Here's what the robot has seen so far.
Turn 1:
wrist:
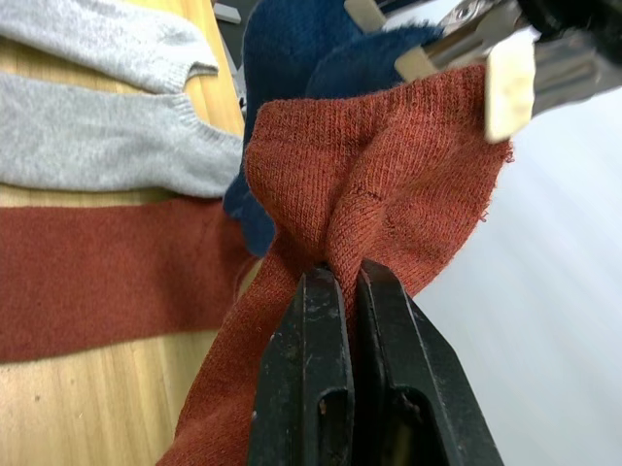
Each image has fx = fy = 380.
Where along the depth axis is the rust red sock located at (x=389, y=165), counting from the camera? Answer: Looks like 10 cm.
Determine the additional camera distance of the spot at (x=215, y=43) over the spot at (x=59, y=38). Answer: By about 10 cm.
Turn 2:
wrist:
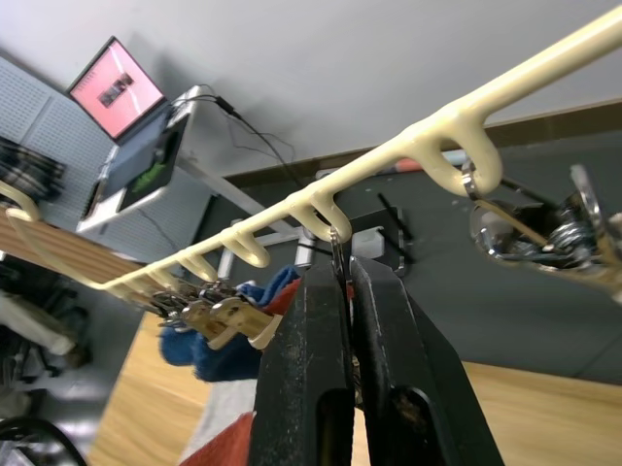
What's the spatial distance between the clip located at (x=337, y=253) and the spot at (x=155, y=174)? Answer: The distance is about 104 cm.
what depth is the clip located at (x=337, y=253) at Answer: It's roughly 10 cm from the lens.
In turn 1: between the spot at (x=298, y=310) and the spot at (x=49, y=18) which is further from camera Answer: I think the spot at (x=49, y=18).
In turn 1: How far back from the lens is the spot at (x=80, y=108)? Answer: Its depth is about 26 cm.
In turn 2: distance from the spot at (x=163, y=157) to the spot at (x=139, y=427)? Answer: Somewhere around 71 cm.
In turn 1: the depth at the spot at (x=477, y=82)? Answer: 9 cm or so.
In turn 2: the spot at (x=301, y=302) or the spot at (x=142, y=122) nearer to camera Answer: The spot at (x=301, y=302) sits closer.
